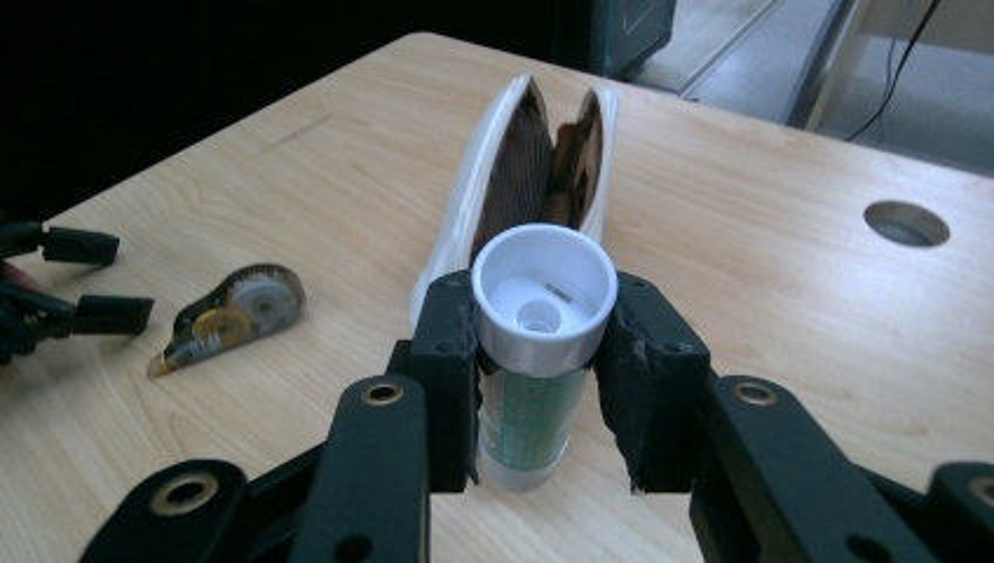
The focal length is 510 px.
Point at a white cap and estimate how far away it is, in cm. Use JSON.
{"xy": [542, 268], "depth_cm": 10.4}
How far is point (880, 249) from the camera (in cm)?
33.2
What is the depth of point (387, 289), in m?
0.338
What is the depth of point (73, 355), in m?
0.319
